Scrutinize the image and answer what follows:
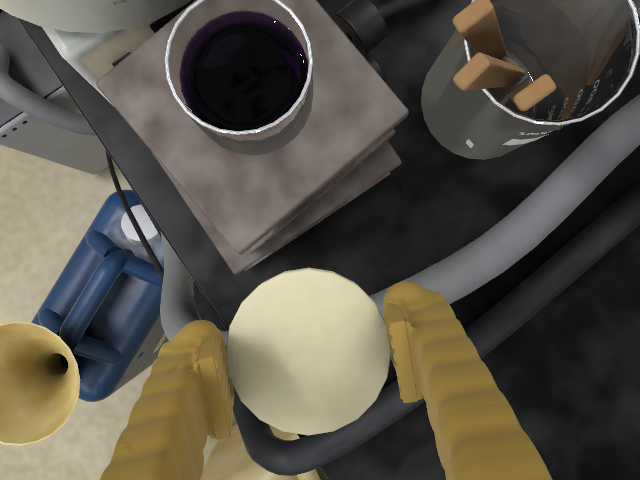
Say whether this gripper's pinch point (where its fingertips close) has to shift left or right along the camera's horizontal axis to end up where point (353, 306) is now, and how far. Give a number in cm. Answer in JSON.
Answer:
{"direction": "right", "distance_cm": 2.0}

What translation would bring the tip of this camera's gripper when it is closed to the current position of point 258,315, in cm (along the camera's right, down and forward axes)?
(-2.1, -1.5, -0.5)

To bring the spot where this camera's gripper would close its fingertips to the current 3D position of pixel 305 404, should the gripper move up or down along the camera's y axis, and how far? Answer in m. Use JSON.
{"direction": "down", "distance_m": 0.023}

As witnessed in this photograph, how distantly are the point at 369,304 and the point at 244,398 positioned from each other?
0.221ft

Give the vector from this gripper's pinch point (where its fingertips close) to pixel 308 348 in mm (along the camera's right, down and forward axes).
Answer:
(0, -1, -5)

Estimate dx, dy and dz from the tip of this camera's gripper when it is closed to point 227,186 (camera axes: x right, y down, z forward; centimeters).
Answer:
(-5.0, -8.0, 8.1)

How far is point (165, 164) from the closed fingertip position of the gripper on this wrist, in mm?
151

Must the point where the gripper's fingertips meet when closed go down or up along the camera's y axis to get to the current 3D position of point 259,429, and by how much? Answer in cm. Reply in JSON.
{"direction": "down", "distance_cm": 12.5}

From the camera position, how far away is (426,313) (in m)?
0.201

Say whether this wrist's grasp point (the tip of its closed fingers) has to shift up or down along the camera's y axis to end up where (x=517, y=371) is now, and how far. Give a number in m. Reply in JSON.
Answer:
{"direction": "down", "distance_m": 0.069}

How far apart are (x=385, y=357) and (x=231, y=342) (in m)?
0.067

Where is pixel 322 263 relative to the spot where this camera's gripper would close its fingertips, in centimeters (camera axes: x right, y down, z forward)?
(0.7, -2.7, 23.0)

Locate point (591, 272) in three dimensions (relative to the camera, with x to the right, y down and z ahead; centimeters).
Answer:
(24.2, 2.9, 46.1)

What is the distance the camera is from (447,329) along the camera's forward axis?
18.0 centimetres

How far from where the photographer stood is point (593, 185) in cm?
41.3

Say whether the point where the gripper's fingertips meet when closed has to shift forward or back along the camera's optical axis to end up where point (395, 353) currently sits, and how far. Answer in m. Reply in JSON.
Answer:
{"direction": "back", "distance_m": 0.035}

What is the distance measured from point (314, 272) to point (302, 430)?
68mm

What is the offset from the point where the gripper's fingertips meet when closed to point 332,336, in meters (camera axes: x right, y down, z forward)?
(0.011, -0.006, -0.005)

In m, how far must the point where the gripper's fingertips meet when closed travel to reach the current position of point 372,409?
0.223

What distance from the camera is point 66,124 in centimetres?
84.8
